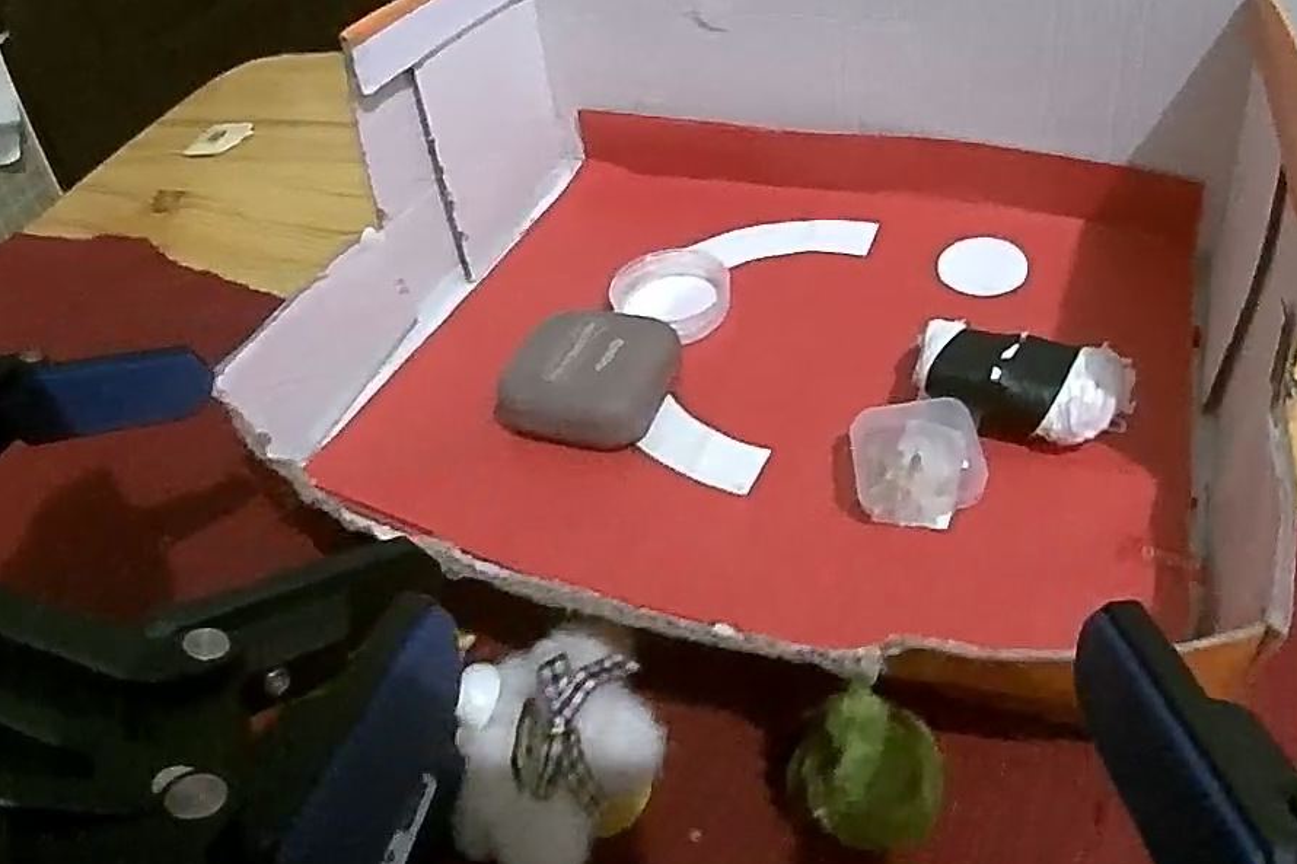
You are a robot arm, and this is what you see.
In the image, the grey case near (593, 376) is, relative to the circle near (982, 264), on the left.
Pushing the green pompom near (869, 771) to the cardboard box near (569, 107) moves it, in depth from the camera, farther
Answer: to be horizontally centred in the photo, the green pompom moves left.
In this photo, the way the circle must go, left or right, to reach the white fluffy toy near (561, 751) is left.
